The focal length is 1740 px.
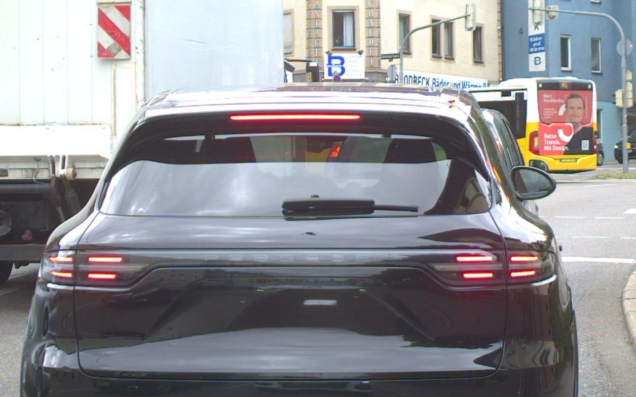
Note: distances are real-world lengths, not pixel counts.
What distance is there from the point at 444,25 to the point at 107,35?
60.1m

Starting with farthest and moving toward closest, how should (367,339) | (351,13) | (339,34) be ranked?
(351,13) → (339,34) → (367,339)

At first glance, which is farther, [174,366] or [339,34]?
[339,34]

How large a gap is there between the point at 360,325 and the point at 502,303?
46 centimetres

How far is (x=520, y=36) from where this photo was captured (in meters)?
78.4

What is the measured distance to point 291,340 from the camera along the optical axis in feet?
18.2

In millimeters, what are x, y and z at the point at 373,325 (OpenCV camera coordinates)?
(178, 407, 5605)

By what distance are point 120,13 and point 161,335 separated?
25.0ft

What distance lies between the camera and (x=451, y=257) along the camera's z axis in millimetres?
5586

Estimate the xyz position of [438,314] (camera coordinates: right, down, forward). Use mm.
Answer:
(382, 366, 5534)

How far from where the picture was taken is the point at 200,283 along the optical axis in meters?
5.58

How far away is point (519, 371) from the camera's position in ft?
18.4

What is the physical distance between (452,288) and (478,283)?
0.36ft

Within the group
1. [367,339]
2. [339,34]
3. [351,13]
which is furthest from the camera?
[351,13]

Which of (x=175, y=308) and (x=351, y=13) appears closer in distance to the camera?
(x=175, y=308)

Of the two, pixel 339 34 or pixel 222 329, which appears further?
pixel 339 34

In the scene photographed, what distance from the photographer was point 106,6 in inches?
519

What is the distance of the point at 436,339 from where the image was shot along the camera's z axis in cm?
546

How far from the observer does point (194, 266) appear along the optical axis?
5.59 metres

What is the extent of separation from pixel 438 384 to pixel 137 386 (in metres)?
0.97

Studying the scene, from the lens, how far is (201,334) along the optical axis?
17.8ft

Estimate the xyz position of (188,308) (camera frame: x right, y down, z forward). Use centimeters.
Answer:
(-42, 35, 559)

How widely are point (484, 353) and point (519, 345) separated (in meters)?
0.24
